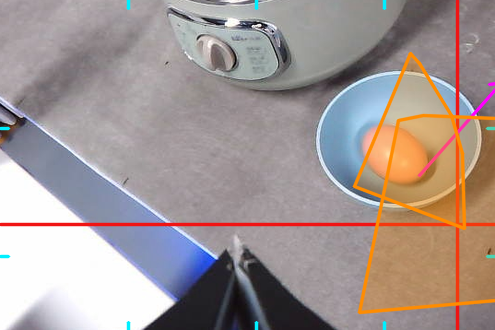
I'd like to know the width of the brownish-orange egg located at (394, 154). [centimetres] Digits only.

5.8

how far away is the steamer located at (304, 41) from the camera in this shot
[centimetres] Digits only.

35.2

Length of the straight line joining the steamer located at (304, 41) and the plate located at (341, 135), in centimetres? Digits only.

8.6

